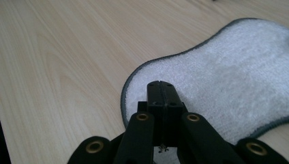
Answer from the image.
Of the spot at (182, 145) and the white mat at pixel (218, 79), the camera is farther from the white mat at pixel (218, 79).
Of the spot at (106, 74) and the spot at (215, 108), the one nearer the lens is the spot at (215, 108).
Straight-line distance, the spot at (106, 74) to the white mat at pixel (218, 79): 0.108 metres.
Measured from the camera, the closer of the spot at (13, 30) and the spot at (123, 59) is the spot at (123, 59).
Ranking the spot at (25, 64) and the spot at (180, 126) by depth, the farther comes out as the spot at (25, 64).
